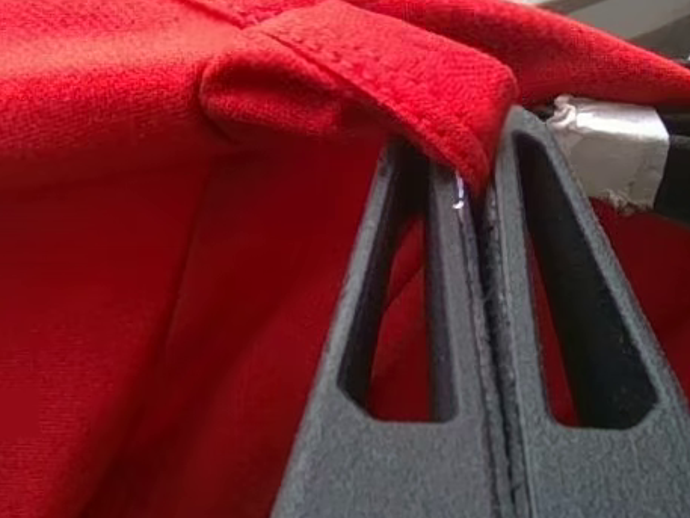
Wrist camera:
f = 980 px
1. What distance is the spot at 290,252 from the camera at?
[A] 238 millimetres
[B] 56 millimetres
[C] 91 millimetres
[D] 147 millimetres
[D]
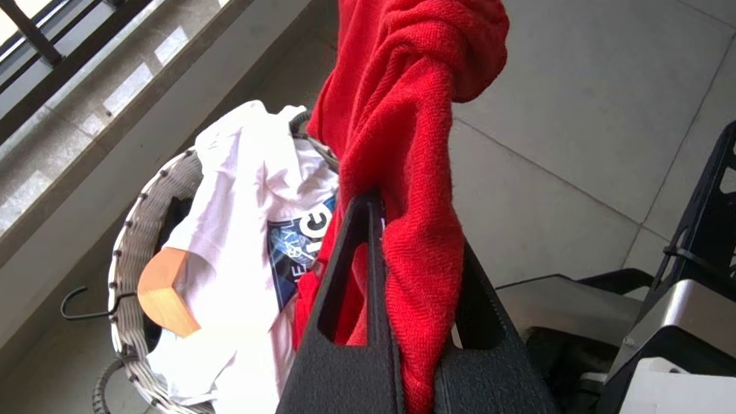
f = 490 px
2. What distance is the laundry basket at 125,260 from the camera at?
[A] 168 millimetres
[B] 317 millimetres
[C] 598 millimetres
[C]
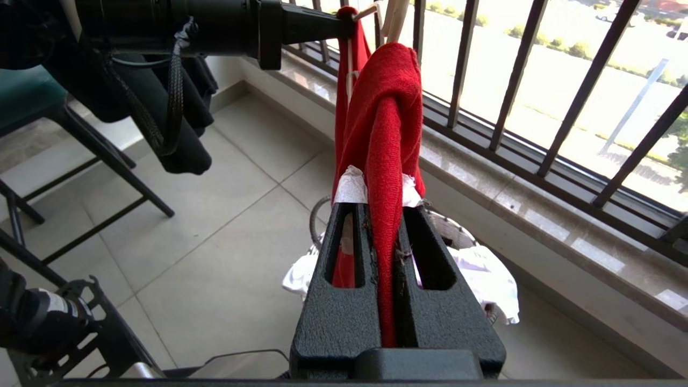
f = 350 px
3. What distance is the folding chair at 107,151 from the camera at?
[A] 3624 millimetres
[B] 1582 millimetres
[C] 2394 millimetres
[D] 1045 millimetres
[D]
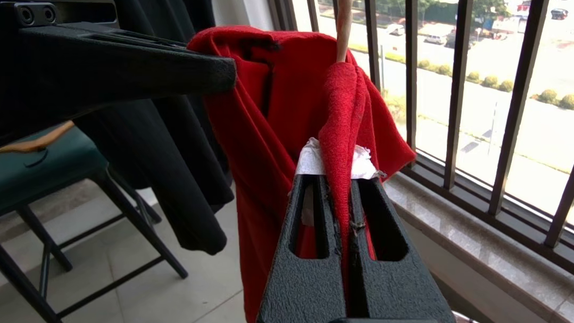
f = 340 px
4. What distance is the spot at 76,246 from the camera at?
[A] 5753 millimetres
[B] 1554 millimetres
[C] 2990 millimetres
[B]
